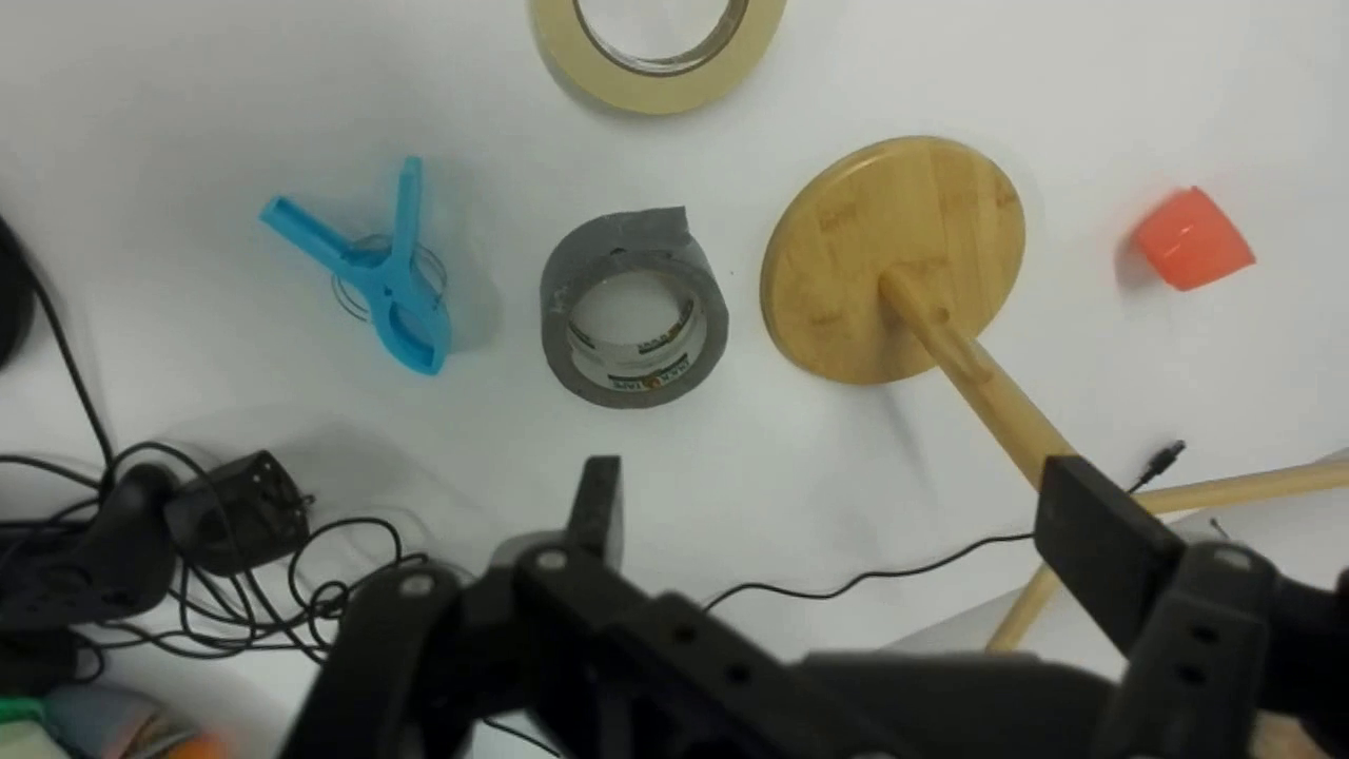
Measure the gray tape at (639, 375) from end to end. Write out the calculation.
True size ~ 11.0 cm
Edge pixels: (598, 219), (660, 404)
Size in pixels = sqrt((660 - 598)**2 + (404 - 219)**2) = 195 px
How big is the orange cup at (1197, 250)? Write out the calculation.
True size ~ 5.6 cm
Edge pixels: (1161, 206), (1219, 277)
Size in pixels = sqrt((1219 - 1161)**2 + (277 - 206)**2) = 92 px
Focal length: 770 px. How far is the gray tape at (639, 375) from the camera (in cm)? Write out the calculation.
Distance = focal length * true size / size in pixels = 770 * 11.0 / 195 = 43.4 cm
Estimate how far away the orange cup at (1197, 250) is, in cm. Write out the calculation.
Distance = focal length * true size / size in pixels = 770 * 5.6 / 92 = 46.9 cm
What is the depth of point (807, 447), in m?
0.56
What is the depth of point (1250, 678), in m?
0.08
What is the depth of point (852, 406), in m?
0.55
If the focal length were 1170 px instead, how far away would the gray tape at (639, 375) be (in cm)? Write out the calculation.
Distance = focal length * true size / size in pixels = 1170 * 11.0 / 195 = 66.0 cm
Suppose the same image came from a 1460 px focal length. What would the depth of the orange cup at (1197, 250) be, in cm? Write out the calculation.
Distance = focal length * true size / size in pixels = 1460 * 5.6 / 92 = 88.9 cm
